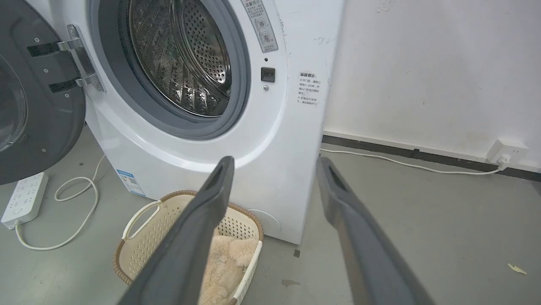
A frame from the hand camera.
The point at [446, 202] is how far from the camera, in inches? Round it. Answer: It's 28 inches away.
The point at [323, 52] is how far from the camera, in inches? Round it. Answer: It's 11 inches away.
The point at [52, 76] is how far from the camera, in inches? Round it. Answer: It's 16 inches away.
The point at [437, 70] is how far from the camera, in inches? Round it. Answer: It's 26 inches away.
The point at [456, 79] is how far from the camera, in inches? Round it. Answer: It's 26 inches away.
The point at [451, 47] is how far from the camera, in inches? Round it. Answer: It's 24 inches away.
